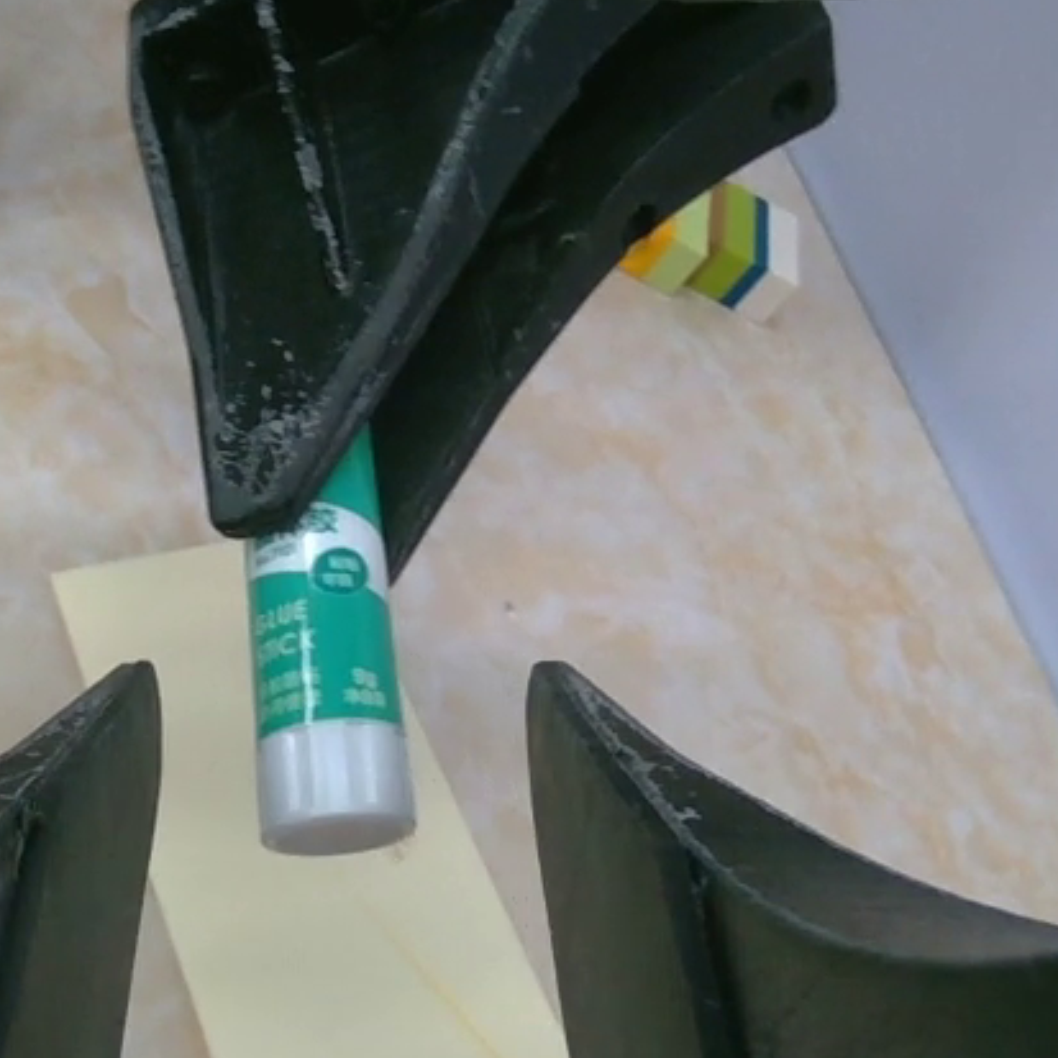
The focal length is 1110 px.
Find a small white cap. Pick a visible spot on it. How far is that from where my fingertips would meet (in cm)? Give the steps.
Where the fingertips would meet: pixel (345, 694), depth ≈ 14.9 cm
Small white cap: pixel (331, 774), depth ≈ 13.2 cm
Ahead = object depth - fingertip depth = 13.2 - 14.9 = -1.7 cm
Right of the fingertips ≈ -0.1 cm
Down from the fingertips ≈ 0.7 cm
Distance = sqrt(ahead^2 + right^2 + down^2) = sqrt((-1.7)^2 + (-0.1)^2 + 0.7^2) = 1.8 cm
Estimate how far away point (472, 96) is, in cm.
14.5
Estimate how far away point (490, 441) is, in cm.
48.5
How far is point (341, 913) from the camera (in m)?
0.347
